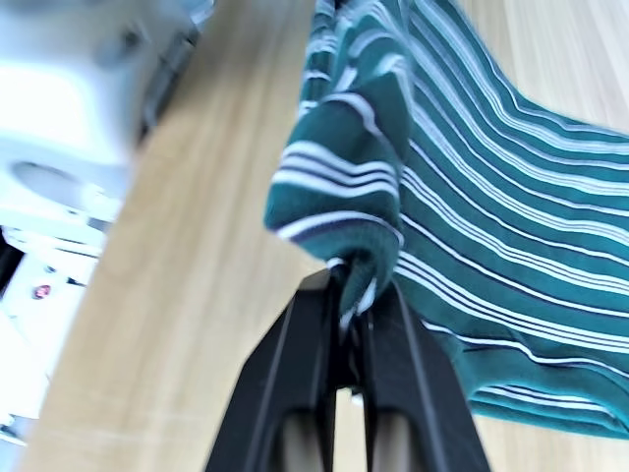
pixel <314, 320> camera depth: 64 mm
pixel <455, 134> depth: 203 mm
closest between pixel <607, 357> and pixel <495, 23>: pixel <607, 357>
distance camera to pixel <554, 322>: 172 mm
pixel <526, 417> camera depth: 152 mm
